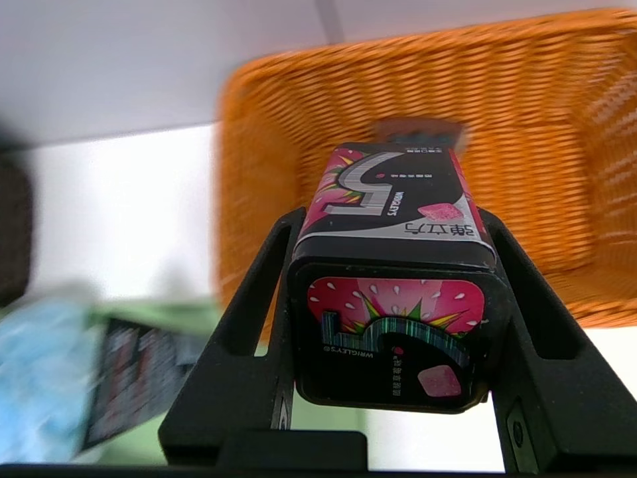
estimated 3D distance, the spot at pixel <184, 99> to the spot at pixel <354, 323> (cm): 35.0
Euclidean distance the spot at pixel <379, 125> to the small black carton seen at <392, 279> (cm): 27.7
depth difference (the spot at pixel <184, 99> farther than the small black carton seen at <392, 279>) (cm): 30.0
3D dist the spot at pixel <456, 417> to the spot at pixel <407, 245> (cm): 27.3
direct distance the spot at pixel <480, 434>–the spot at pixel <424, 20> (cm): 30.1
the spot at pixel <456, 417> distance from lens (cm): 31.8
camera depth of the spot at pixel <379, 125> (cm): 34.8
